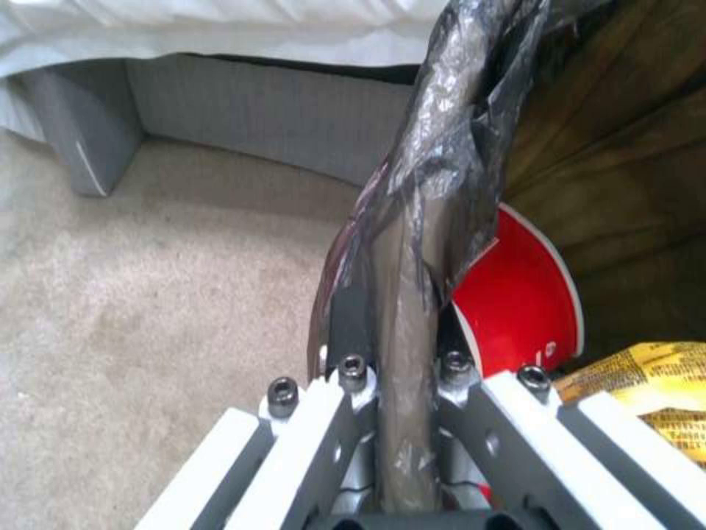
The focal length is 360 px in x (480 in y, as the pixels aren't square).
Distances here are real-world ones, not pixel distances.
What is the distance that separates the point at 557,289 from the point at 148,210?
0.606 meters

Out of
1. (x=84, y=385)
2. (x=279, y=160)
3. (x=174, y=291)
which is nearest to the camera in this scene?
(x=84, y=385)

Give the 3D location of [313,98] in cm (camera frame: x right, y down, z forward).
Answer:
(-6.4, -21.1, 59.1)

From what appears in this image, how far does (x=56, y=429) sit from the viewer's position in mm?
407

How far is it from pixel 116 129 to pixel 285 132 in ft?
0.948

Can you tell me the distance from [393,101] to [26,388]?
568 millimetres

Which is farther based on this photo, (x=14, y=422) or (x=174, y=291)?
(x=174, y=291)

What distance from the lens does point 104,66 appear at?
1.863ft

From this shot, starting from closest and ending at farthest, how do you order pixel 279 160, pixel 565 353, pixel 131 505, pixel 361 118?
pixel 565 353, pixel 131 505, pixel 361 118, pixel 279 160

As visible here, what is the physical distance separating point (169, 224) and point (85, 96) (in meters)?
0.184

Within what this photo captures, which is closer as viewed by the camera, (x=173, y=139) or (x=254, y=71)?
(x=254, y=71)

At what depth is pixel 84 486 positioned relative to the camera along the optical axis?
38.0cm

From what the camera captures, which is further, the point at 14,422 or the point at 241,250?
the point at 241,250

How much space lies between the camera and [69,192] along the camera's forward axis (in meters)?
0.600

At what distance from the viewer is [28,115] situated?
50.6 centimetres

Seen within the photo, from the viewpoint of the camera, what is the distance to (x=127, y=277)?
0.524 metres

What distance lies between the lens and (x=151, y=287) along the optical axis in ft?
1.702

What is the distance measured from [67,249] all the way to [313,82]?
42.7cm

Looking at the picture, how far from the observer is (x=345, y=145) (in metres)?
0.627

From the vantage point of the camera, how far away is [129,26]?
436mm

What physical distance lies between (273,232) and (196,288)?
139 mm

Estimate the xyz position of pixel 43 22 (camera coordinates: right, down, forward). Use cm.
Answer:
(-36.5, -21.8, 41.6)

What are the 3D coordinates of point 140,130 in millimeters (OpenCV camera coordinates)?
(-402, -196, 672)
